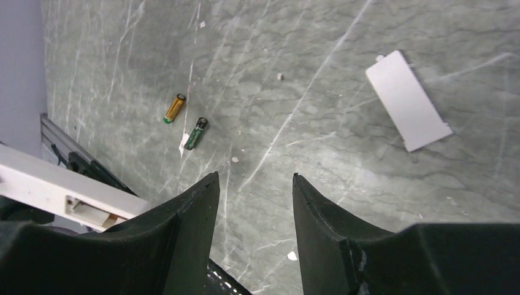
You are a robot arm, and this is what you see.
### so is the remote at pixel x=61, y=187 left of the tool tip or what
Yes

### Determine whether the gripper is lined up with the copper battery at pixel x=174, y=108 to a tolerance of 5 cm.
No

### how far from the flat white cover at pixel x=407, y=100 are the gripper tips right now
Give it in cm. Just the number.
11.0

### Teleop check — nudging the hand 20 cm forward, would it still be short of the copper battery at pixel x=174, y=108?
No

